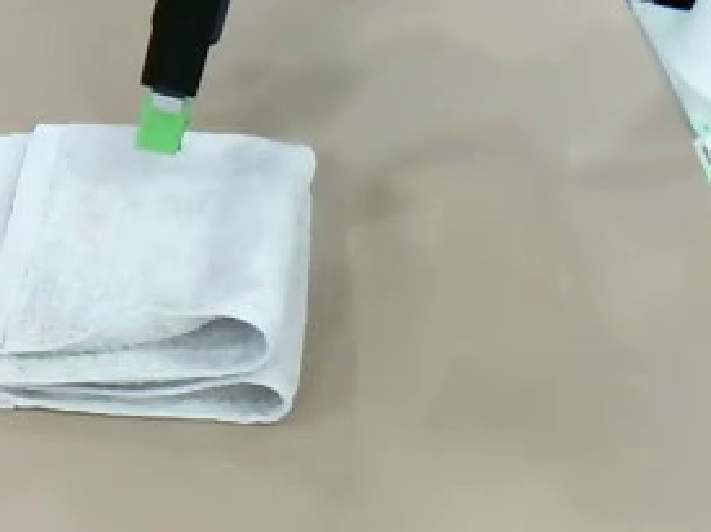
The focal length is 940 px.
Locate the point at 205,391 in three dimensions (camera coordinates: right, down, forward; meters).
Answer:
(-0.069, 0.058, 0.427)

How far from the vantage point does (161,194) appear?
1.666 ft

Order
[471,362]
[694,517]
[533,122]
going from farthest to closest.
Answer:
[533,122]
[471,362]
[694,517]

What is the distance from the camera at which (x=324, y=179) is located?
1.771 feet

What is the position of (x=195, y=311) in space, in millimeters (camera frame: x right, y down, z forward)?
(-77, 22, 447)

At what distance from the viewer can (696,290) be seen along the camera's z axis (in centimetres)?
53.1

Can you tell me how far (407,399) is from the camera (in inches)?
17.43

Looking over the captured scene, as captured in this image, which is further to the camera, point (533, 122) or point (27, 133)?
point (533, 122)

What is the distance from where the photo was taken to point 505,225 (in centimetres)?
53.7

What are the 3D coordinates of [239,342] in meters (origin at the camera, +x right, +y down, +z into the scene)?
(-0.054, 0.036, 0.438)

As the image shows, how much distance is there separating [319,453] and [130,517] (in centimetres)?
9.0

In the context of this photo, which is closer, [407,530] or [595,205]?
[407,530]

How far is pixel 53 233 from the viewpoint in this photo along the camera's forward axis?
47.5 cm

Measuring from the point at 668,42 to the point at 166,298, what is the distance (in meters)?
0.722

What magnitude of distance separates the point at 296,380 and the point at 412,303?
0.088 metres

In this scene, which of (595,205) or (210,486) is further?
(595,205)

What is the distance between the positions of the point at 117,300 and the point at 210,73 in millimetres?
203

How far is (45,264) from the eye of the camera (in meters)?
0.460

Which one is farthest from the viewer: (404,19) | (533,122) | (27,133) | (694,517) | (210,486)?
(404,19)

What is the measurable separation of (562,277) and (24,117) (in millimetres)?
331

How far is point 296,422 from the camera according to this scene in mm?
425

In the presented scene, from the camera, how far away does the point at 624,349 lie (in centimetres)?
48.8

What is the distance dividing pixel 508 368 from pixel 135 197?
0.716 feet
